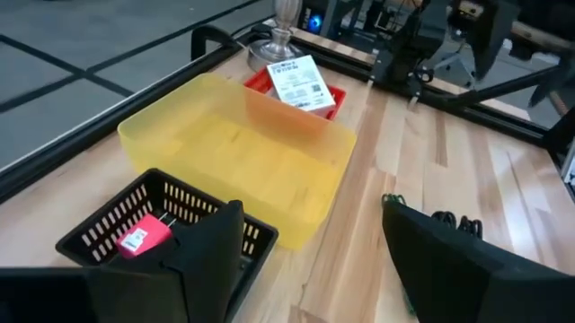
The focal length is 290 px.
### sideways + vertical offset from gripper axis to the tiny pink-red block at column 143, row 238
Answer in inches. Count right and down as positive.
-5.8, 4.1

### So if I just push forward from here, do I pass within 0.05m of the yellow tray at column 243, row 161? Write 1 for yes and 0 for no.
0

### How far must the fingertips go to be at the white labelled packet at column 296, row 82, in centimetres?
41.9

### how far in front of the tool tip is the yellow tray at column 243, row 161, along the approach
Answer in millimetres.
300

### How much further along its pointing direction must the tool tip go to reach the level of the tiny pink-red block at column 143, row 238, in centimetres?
13.5

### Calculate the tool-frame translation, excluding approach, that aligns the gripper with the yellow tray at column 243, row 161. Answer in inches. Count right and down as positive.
-3.1, 3.4

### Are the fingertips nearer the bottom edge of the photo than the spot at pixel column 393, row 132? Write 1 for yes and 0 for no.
1

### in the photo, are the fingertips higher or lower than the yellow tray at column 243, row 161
lower

